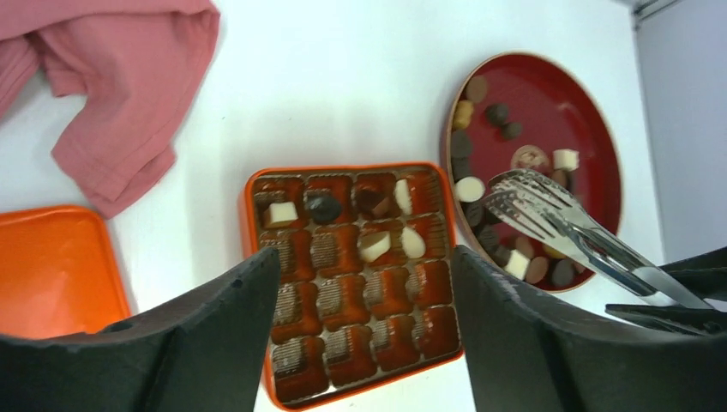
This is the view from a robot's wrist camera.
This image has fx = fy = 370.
so is the orange lid at pixel x=62, y=291 left of the tool tip or what
A) Yes
B) No
Answer: A
What forward advance puts the fingertips level with the pink cloth at pixel x=122, y=51?
A) 16.6 centimeters
B) 30.6 centimeters
Answer: A
How far ahead along the tool axis is the orange lid at pixel x=62, y=291 from the TCP?
A) 4.1 centimeters
B) 2.2 centimeters
C) 1.1 centimeters
Answer: A
Give me the side offset to the pink cloth at pixel x=122, y=51, measured from the fingertips.
A) 16.9 centimeters to the left
B) 16.9 centimeters to the right
Answer: A
How far are the gripper fingertips from the orange box at pixel x=364, y=321?
A) 19.1 centimeters
B) 9.4 centimeters
C) 38.5 centimeters
Answer: A
